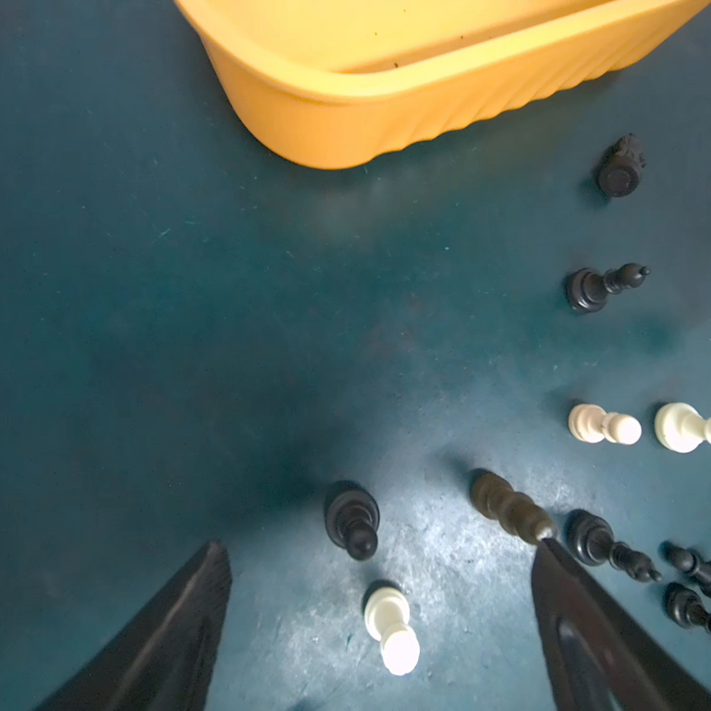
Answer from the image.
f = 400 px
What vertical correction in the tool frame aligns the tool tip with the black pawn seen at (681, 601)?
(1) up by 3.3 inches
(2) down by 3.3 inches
2
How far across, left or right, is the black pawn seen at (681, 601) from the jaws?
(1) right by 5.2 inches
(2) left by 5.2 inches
1
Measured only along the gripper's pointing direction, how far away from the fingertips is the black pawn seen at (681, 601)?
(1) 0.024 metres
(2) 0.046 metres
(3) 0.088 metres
2
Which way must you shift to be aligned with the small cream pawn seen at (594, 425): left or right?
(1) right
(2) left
1
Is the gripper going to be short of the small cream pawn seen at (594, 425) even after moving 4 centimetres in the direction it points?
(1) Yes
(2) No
1
